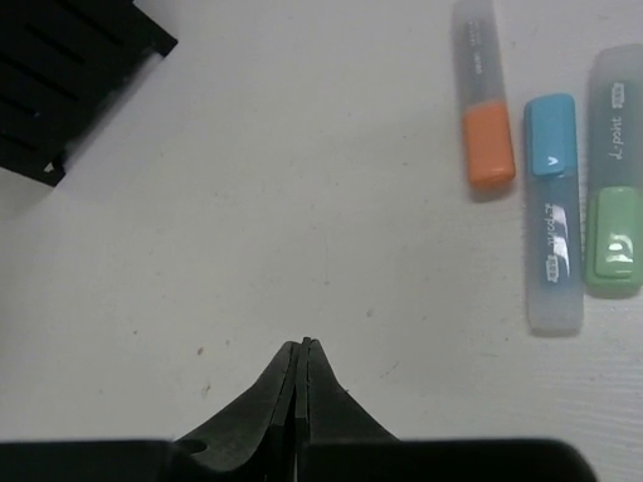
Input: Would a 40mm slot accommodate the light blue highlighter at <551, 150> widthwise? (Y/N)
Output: Y
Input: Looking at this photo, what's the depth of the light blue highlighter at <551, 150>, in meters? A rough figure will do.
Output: Around 0.23m.
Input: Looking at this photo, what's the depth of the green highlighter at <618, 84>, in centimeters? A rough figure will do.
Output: It's about 23cm away.
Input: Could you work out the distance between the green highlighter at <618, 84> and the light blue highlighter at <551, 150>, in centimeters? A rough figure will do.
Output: It comes to 4cm.
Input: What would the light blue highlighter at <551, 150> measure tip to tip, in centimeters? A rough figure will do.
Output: Around 12cm, longest side.
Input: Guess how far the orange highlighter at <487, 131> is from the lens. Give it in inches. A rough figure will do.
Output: The camera is 10in from the orange highlighter at <487, 131>.
